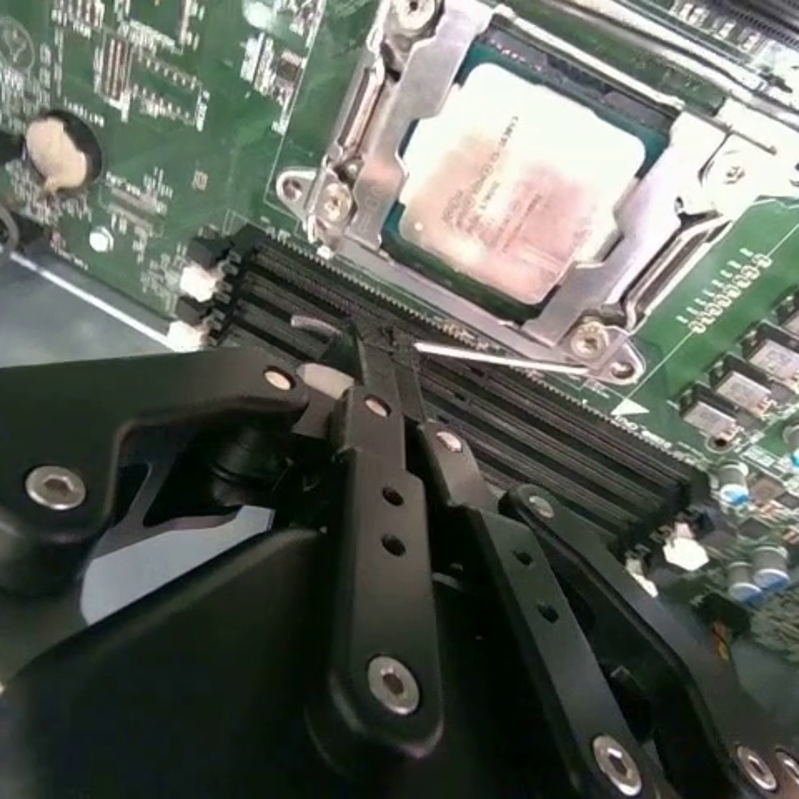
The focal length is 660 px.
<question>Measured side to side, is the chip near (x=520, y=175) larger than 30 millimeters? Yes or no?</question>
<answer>yes</answer>
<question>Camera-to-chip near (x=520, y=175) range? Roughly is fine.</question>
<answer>137 millimeters</answer>
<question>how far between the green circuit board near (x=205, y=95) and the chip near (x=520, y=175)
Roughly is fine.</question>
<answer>79 millimeters</answer>
